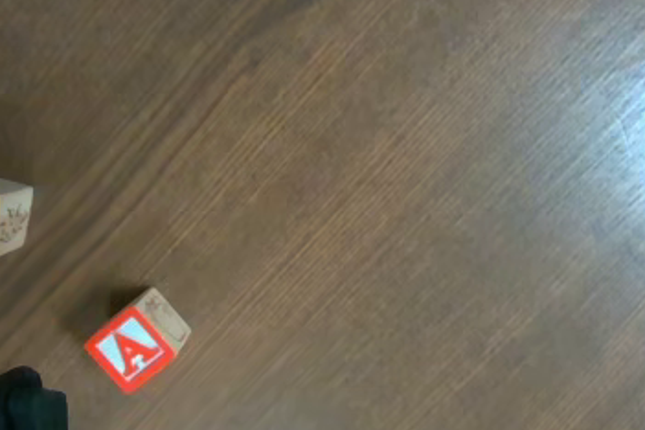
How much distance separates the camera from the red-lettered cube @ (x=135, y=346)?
0.262 m
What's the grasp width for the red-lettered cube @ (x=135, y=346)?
0.039 m
